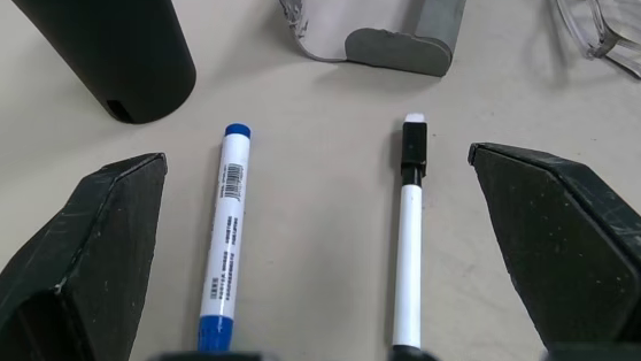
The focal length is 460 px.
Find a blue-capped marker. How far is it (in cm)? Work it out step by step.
Position in the image: (223, 261)
Endpoints: (212, 236), (241, 240)
Size in the image = √((241 - 212)² + (240 - 236)²) = 29 px
True size ≈ 1.2 cm
Depth = focal length · true size / size in the image = 460 · 1.2 / 29 = 19.0 cm
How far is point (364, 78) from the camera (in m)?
0.241
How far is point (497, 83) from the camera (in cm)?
22.4
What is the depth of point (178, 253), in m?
0.197
